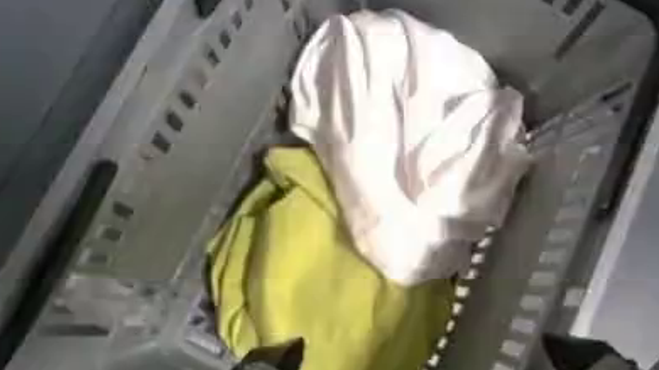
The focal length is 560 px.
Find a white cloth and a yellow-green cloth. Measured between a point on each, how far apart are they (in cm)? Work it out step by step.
White cloth: at (406, 115), depth ≈ 45.9 cm
Yellow-green cloth: at (296, 288), depth ≈ 46.5 cm
Difference across the image ≈ 16.9 cm
Depth difference = 46.5 - 45.9 = 0.6 cm
Total distance = √(difference across the image² + depth difference²) = √(16.9² + 0.6²) = 16.9 cm
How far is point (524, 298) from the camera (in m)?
0.388
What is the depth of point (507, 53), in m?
0.492
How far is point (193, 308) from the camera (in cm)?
51.2
